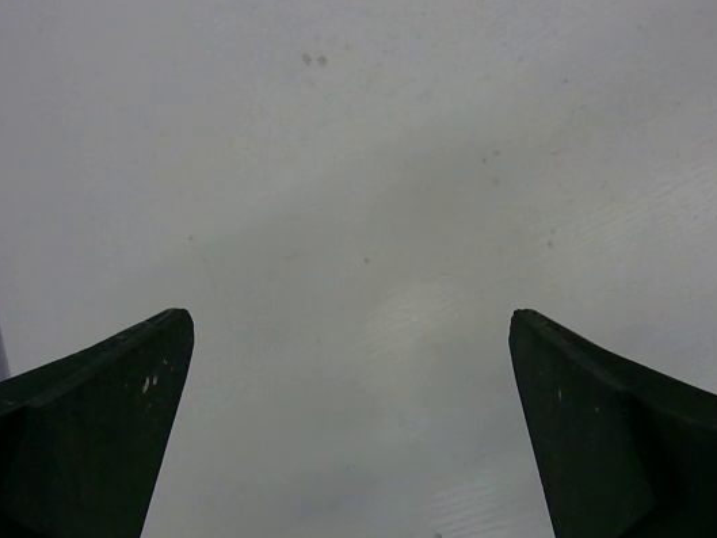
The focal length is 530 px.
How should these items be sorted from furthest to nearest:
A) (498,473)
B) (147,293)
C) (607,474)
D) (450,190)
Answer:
1. (147,293)
2. (450,190)
3. (498,473)
4. (607,474)

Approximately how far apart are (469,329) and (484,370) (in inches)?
0.89

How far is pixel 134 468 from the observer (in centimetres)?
11.6

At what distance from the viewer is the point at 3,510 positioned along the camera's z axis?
0.248 feet

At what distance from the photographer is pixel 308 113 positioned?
33.2cm

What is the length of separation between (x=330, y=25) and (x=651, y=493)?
326mm

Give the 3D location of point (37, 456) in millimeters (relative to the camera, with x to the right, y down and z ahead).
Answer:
(-50, 29, 83)

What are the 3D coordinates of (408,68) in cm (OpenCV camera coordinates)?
(3.0, -11.9, 31.3)

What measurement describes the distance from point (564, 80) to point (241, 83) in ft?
0.666

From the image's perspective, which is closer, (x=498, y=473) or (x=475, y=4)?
(x=498, y=473)

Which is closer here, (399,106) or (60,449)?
(60,449)

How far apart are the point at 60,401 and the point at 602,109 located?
0.911 ft

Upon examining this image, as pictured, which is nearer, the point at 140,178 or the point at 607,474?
the point at 607,474

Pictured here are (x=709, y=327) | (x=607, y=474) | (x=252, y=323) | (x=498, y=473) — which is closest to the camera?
(x=607, y=474)

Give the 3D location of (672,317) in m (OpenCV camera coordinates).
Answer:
(0.153, 0.024, 0.252)

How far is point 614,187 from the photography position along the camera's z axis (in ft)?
0.877

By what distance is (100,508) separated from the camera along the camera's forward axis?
10.2 cm

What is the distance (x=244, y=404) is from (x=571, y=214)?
21.8 centimetres

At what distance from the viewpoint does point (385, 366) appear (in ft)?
0.978

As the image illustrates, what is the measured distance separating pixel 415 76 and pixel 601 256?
0.483ft

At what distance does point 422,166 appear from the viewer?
0.303 metres

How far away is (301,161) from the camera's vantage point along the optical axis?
330 mm

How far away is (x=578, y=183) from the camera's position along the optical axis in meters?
0.274
